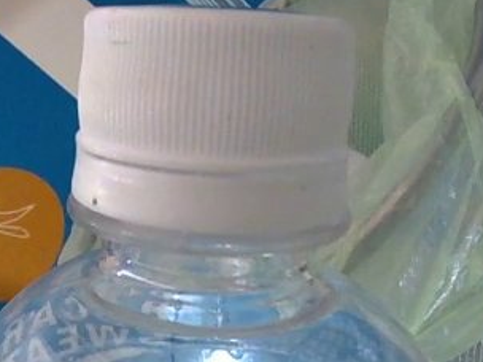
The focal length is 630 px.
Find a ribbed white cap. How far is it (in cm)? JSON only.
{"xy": [215, 110], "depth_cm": 6.8}
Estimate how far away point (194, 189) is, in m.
0.069
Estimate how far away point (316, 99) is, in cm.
7.2
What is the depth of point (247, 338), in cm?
7.0
